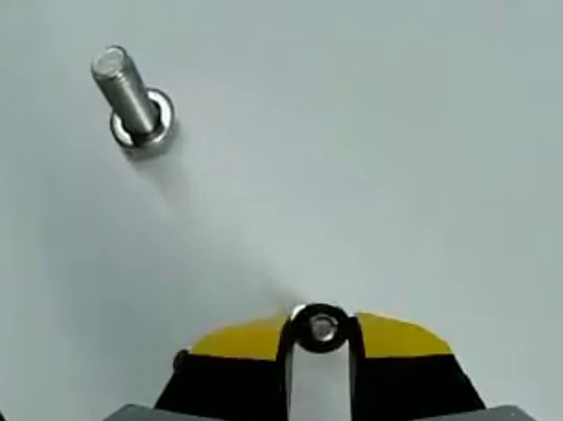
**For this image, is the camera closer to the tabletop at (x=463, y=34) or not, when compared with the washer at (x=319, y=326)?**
nope

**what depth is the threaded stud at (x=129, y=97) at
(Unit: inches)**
Close to 6.6 inches.

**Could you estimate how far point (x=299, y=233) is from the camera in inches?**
It's roughly 7.8 inches from the lens.

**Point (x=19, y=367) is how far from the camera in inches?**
Point (x=19, y=367) sits about 6.8 inches away.

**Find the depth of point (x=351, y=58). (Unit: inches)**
Somewhere near 9.0 inches.

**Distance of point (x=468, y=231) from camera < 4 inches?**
nope

